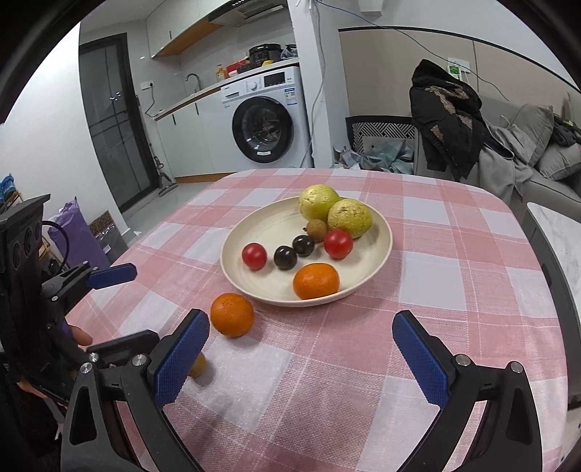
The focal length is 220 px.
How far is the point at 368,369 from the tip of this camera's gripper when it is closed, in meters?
0.077

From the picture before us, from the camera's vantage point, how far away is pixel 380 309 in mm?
190

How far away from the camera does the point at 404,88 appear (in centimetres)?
123.3

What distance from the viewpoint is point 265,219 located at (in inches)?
12.53

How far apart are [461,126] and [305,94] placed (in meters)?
0.898

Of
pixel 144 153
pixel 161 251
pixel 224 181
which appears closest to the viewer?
pixel 161 251

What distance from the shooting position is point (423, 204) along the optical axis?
1.044 ft

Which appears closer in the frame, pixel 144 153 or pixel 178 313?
pixel 178 313

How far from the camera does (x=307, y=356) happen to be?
6.56 inches

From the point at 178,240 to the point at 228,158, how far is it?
5.505 feet

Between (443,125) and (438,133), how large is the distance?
43 millimetres

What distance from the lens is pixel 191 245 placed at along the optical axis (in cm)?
32.4

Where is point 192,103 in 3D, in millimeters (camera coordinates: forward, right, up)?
(1507, -976, 1329)

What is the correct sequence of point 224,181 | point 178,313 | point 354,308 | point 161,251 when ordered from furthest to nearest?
point 224,181 > point 161,251 > point 178,313 > point 354,308

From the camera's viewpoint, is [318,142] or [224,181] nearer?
[224,181]

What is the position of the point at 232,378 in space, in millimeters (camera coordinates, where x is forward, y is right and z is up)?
(156, -56, -106)

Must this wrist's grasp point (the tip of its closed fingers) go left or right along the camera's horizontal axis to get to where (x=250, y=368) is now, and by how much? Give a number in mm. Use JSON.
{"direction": "left", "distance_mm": 43}

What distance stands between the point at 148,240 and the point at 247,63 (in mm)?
1724

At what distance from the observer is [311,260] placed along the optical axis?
0.251m

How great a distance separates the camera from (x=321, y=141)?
50.56 inches

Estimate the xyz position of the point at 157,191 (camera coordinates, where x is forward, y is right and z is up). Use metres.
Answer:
(2.144, -1.677, 0.699)

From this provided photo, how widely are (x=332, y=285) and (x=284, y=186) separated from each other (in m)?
0.308

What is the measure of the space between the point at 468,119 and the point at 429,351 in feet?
3.731

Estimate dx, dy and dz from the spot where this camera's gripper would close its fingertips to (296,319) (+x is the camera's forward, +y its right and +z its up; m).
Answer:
(0.068, -0.005, -0.026)

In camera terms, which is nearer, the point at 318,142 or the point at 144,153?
the point at 318,142

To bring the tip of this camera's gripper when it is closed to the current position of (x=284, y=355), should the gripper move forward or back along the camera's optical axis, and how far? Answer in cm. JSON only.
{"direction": "forward", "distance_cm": 4.1}

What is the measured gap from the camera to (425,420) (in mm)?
105
